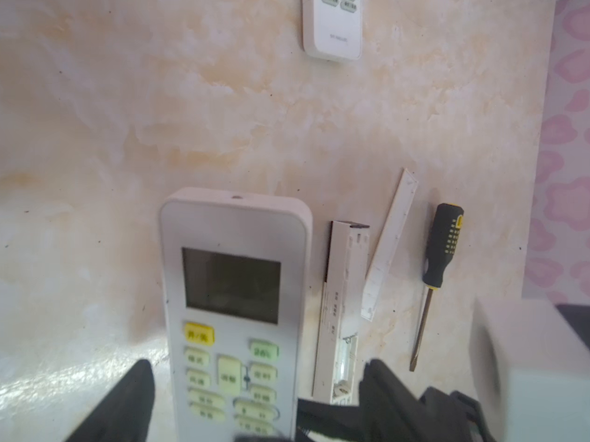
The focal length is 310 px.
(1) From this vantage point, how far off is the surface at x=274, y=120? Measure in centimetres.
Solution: 22.8 centimetres.
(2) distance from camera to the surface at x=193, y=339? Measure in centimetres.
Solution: 12.1 centimetres.
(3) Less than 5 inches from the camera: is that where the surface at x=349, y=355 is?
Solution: No.
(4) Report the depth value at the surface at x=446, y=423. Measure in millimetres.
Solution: 154 millimetres.
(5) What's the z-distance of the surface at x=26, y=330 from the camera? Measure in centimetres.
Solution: 14.6 centimetres.
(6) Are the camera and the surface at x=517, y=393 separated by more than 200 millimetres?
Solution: No.
